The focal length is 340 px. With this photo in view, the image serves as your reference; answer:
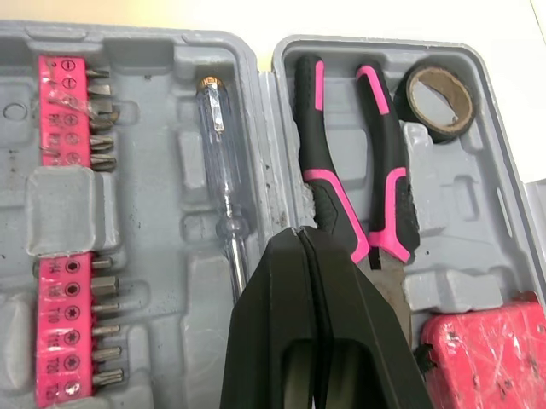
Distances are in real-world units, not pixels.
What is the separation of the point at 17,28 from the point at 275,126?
0.102 metres

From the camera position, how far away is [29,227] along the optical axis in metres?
0.110

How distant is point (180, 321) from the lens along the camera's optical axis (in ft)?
0.388

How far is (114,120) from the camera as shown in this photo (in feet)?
0.445

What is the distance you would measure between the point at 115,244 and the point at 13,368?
47 millimetres

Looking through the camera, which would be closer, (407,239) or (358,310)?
(358,310)

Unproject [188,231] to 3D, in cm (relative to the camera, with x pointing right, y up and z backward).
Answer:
(-3.5, -1.0, -13.5)

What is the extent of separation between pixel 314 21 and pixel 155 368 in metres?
0.183

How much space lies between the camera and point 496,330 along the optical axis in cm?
14.2

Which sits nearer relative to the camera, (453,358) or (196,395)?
(196,395)

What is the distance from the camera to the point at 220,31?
14.1 cm

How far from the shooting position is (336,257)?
0.245ft

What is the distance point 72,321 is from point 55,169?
0.052 metres

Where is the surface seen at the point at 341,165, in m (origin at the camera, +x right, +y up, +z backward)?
(0.031, 0.019, -0.156)

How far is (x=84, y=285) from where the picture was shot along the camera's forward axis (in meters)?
0.112

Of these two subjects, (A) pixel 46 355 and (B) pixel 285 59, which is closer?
(A) pixel 46 355

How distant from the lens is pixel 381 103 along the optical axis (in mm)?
155
